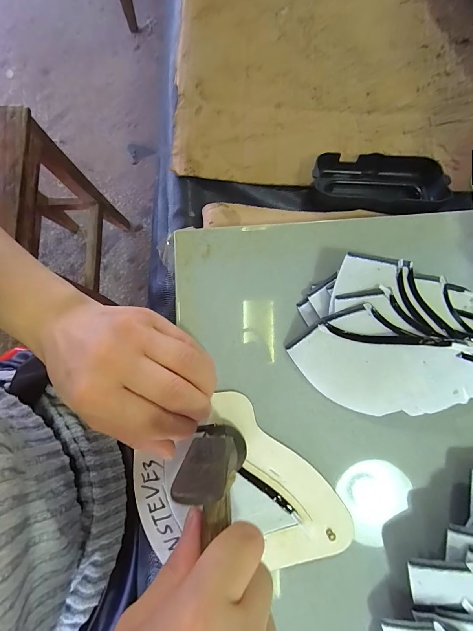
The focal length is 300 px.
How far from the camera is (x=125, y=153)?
3.494 feet

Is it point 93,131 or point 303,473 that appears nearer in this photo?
point 303,473

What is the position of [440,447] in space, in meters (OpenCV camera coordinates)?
(0.140, 0.091, 0.204)

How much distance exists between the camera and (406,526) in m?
0.199

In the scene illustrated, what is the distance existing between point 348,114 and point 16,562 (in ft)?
1.378

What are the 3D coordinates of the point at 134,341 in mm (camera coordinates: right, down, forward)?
(-59, 15, 170)

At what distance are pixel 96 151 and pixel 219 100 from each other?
1020 mm

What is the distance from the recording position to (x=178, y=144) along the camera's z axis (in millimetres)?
276

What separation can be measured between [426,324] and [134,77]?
134.8 cm

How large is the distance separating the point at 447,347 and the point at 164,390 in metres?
0.166

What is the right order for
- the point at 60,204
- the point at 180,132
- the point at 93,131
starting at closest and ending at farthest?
the point at 180,132 < the point at 60,204 < the point at 93,131

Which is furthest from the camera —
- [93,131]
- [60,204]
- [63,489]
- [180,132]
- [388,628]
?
[93,131]

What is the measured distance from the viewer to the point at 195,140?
0.279 m

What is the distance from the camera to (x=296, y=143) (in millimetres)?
287

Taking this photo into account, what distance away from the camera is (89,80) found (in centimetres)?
110.0

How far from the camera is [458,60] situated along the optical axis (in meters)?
0.297

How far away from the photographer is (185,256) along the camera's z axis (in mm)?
225

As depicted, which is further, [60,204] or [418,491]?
[60,204]

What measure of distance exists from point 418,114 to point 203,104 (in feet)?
0.684

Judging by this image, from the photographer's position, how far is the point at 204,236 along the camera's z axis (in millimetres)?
228

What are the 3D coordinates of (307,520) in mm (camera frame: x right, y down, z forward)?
(46, 134, 194)

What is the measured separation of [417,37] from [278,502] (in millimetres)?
448

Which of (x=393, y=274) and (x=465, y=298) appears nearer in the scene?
(x=393, y=274)
